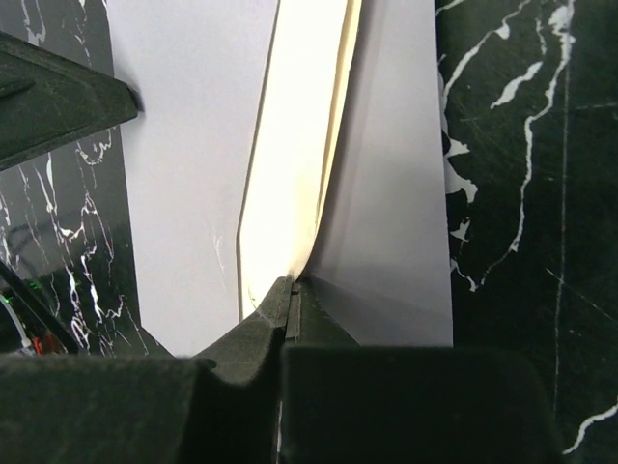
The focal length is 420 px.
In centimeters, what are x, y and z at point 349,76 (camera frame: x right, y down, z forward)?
(1.1, -4.1, 11.1)

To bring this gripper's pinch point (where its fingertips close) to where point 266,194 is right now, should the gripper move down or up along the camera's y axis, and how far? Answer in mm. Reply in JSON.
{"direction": "up", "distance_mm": 32}

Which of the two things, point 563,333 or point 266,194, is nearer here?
point 563,333

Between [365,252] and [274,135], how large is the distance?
1.85 inches

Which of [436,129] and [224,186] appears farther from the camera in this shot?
[224,186]

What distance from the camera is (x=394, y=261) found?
125 millimetres

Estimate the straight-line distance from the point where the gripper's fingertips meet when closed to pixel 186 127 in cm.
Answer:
7.3

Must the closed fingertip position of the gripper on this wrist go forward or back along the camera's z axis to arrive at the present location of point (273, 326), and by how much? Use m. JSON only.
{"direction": "back", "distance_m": 0.054}

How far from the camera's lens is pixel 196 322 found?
0.699 feet

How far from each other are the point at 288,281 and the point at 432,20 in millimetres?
84

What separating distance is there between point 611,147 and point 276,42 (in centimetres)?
8.8

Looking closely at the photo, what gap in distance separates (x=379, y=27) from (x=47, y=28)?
0.591ft

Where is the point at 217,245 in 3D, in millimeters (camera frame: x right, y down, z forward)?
(-38, 5, 176)

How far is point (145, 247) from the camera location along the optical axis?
219mm

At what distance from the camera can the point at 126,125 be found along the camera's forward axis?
0.187m

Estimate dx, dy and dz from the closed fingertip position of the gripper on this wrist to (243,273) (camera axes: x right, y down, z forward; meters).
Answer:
(-0.021, -0.002, 0.022)

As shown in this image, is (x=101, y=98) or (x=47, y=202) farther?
(x=47, y=202)

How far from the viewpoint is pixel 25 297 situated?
408mm

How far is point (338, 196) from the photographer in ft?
0.422

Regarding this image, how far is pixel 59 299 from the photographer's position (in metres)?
0.352

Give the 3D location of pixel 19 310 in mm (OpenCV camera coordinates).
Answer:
(-287, 78, 414)

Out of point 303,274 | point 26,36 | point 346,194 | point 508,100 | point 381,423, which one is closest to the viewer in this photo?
point 381,423

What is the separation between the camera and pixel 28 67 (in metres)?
0.148

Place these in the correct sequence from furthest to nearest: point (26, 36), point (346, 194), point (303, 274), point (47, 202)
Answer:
point (47, 202) > point (26, 36) > point (303, 274) > point (346, 194)

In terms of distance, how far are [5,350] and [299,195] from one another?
0.425 meters

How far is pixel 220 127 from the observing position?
149 millimetres

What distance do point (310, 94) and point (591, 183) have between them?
7.3 centimetres
